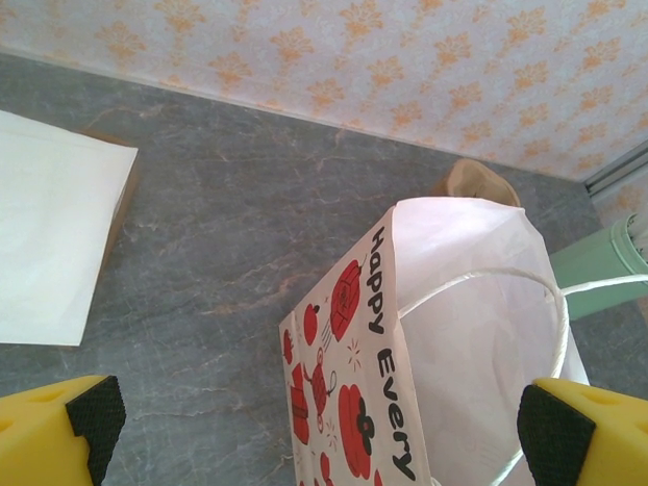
Looking through the camera, the point at column 602, row 317 is about 67.7 centimeters away.
Relative to the camera, the point at column 297, row 275 sits at a depth of 50.0 centimeters.
As the crow flies, the point at column 297, row 275 to the point at column 152, row 433 is 22.6 centimeters.
Seen from the camera, the point at column 152, row 433 lies at a depth of 37.0 centimeters.
